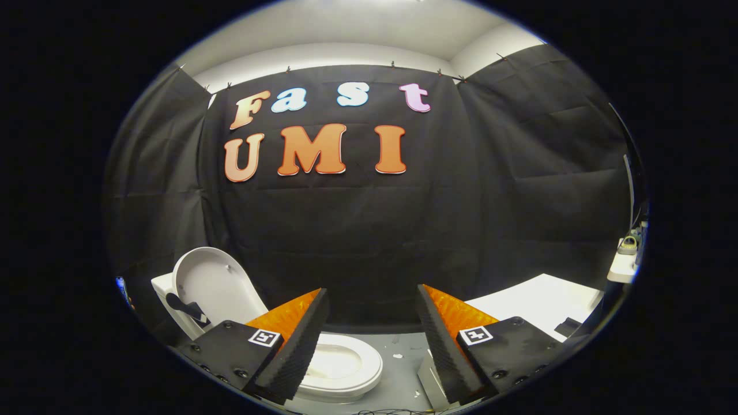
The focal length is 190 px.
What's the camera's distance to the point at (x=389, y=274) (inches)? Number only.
43.4
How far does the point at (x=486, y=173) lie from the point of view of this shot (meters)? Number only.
1.017
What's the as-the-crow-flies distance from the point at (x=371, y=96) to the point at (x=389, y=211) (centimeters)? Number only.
89.1
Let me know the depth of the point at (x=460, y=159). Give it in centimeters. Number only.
106.2
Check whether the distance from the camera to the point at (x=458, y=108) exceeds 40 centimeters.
yep
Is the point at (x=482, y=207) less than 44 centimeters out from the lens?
nope
